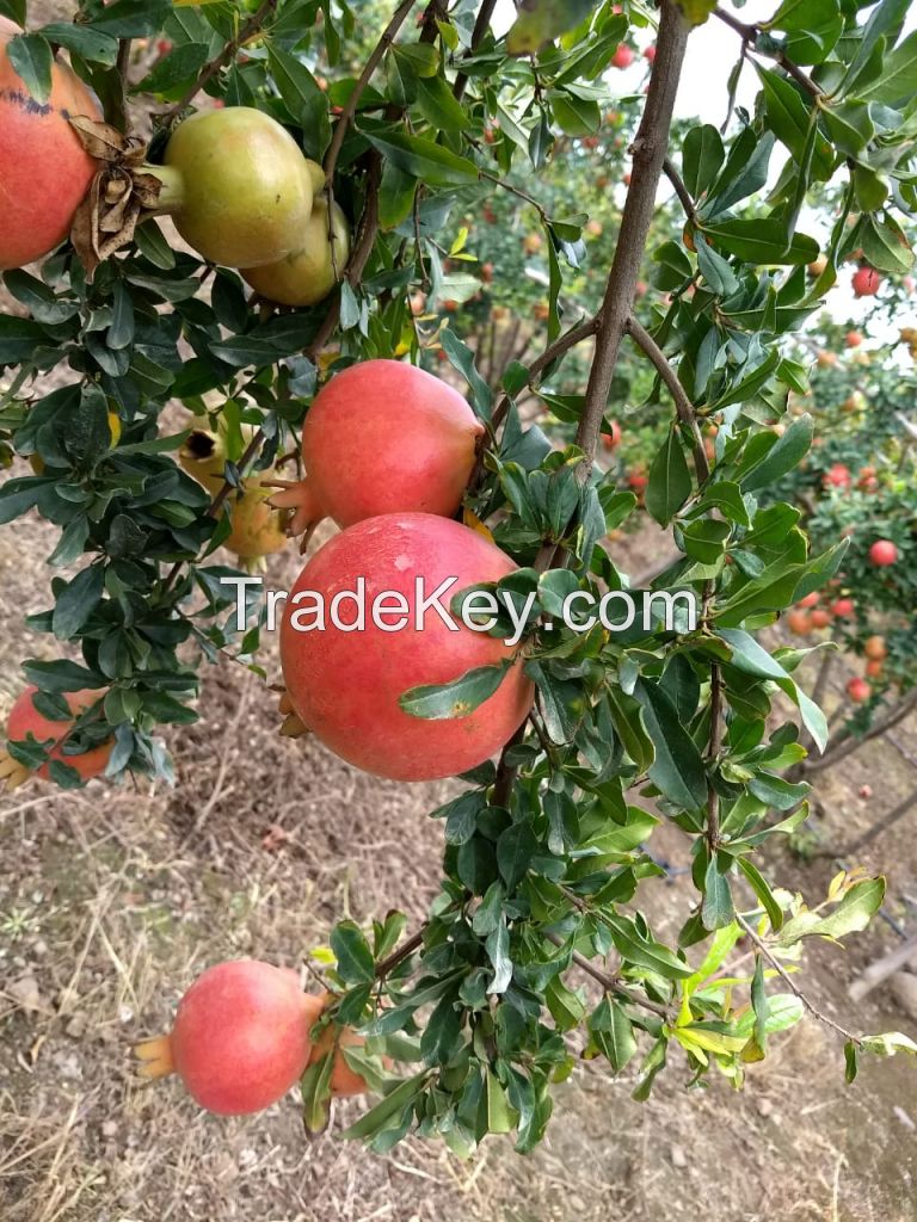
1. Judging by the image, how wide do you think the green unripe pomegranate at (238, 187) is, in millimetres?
That'd be about 68 mm.
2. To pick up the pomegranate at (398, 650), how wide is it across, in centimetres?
Around 9.3 cm across.
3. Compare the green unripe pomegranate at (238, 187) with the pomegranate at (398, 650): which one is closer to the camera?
Closer: the pomegranate
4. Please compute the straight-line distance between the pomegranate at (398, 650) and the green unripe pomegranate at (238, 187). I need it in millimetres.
Estimated: 205 mm.
